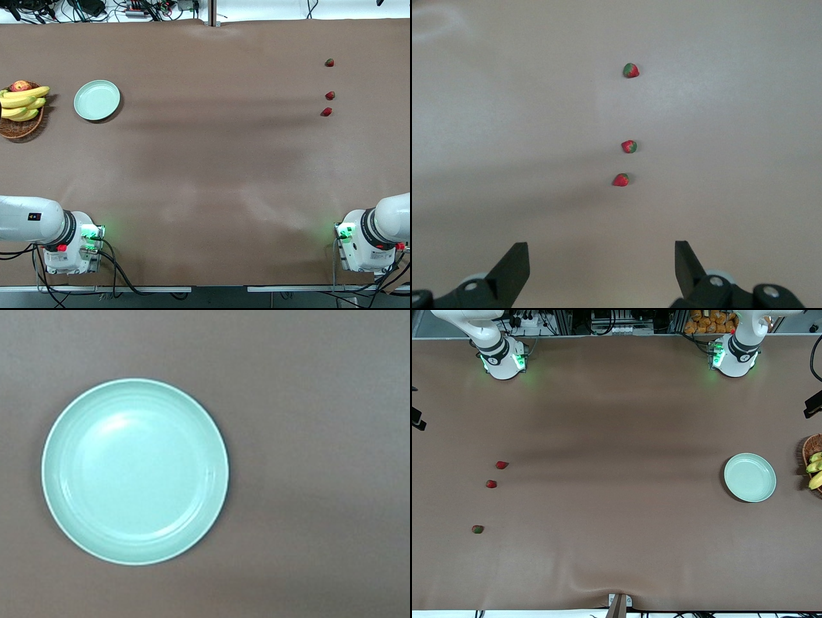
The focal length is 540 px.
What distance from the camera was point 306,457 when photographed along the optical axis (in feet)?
2.008

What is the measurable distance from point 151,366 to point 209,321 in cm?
7.5

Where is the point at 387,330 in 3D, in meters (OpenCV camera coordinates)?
(0.184, -0.135, 0.607)

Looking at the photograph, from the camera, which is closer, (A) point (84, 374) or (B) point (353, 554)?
(A) point (84, 374)

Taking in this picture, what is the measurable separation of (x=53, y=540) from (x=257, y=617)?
0.827ft

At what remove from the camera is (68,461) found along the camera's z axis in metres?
0.581

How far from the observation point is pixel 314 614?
2.066 ft

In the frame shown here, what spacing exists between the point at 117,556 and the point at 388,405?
0.331 m

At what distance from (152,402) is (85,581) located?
8.48 inches

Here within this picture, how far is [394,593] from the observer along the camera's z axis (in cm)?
63.6

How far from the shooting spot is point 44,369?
1.900 ft

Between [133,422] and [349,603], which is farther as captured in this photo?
[349,603]

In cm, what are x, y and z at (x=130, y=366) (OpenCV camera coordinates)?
(-8.1, -10.2, 58.7)

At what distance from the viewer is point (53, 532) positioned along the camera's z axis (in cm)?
59.6

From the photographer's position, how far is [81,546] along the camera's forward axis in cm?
57.3

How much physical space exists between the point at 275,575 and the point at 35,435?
31.2 cm

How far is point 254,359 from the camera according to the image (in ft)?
1.959

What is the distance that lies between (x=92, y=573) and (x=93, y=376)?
0.723ft

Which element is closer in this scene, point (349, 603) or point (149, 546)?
point (149, 546)

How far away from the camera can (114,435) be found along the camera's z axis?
58.8cm

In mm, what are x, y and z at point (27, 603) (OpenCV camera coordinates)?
(-208, 163, 601)
